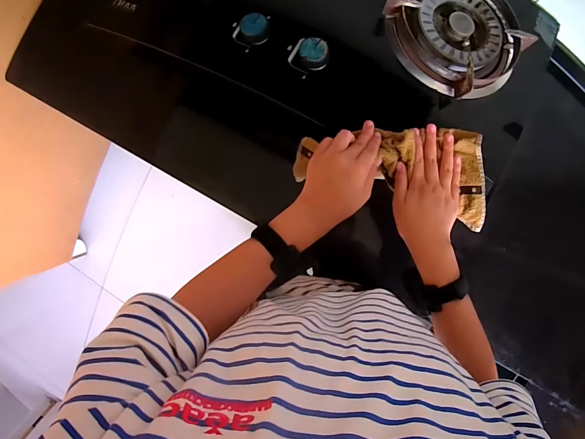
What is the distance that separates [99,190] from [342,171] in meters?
1.282

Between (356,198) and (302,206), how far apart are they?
6.8 centimetres

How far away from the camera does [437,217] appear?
1.421ft

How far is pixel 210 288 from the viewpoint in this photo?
0.374m

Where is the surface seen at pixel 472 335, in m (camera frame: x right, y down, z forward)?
(0.227, 0.143, 0.391)

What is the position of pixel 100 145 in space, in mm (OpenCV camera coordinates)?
(-690, -276, 1141)

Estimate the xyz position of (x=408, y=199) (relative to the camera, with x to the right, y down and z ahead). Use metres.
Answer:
(0.150, -0.028, 0.448)

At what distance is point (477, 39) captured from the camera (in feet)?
1.442

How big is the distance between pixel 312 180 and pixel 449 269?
0.205 metres

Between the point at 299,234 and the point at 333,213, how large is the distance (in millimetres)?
49

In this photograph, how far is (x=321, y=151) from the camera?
0.439 meters

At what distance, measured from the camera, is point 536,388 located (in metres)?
0.576

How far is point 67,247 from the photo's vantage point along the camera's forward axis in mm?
1304

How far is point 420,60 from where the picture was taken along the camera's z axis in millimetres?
446

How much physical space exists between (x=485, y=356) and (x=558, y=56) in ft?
1.877

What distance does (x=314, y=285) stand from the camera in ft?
1.812

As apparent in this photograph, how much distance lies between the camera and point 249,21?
0.427 meters
